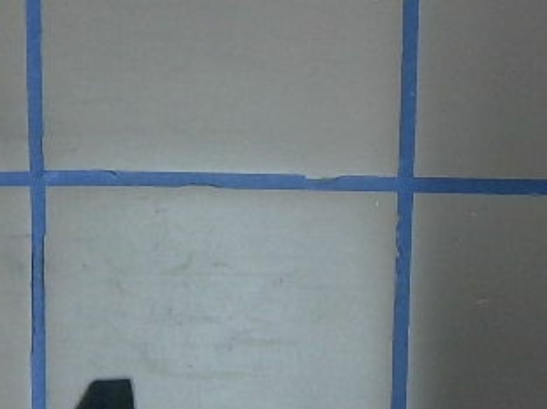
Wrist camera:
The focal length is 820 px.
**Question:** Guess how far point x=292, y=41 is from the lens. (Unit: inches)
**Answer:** 20.3 in.

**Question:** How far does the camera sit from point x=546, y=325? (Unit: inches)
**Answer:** 20.3 in.

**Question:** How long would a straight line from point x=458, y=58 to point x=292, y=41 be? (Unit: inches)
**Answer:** 4.1 in.

